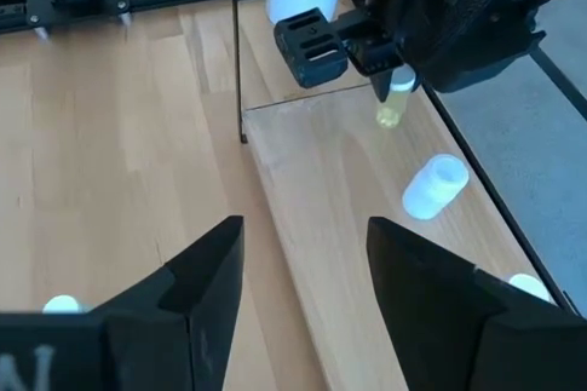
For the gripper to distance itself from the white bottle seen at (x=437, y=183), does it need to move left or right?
left

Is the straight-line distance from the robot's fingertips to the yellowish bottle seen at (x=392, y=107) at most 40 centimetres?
yes

